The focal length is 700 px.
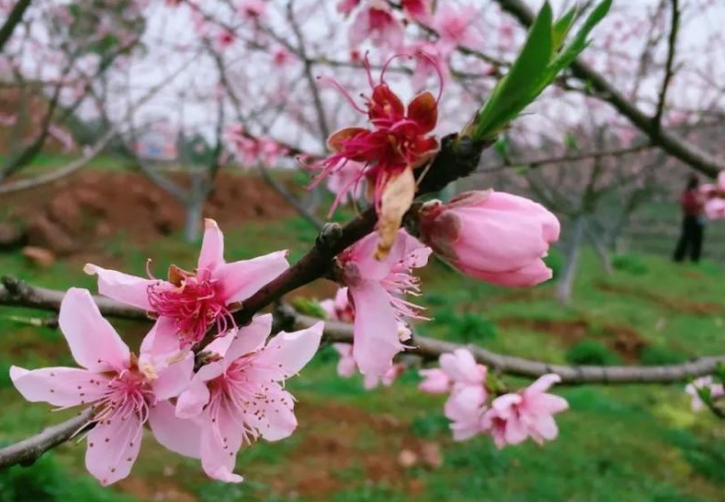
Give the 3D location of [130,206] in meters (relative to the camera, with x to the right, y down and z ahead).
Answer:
(-4.53, -0.88, 13.83)

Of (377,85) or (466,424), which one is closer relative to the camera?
(377,85)

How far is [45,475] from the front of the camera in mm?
3213

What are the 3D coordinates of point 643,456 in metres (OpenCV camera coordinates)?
(1.77, 1.29, 4.40)

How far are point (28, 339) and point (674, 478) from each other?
4.86 m

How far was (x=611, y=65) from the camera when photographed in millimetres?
9341

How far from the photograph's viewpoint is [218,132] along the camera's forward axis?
375 inches

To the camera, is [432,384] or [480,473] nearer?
[432,384]

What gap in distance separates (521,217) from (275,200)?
615 inches

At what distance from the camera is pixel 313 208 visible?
13.1 m

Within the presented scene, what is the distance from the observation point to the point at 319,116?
11.4 ft

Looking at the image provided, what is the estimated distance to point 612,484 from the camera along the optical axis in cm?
394

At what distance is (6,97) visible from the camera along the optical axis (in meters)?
13.4

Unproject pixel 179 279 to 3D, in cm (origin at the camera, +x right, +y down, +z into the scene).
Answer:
(-20, 3, 78)

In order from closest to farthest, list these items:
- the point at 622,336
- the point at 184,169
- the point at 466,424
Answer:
1. the point at 466,424
2. the point at 622,336
3. the point at 184,169

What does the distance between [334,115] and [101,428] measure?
11.5 m

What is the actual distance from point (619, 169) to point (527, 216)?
9948mm

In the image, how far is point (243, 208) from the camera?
14989 millimetres

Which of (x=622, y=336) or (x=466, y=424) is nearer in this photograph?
(x=466, y=424)

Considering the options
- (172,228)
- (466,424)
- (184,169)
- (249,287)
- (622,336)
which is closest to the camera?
(249,287)

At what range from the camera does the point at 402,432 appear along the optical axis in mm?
4622

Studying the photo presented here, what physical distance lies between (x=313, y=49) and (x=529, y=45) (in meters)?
7.67

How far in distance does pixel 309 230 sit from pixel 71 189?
16.9 feet
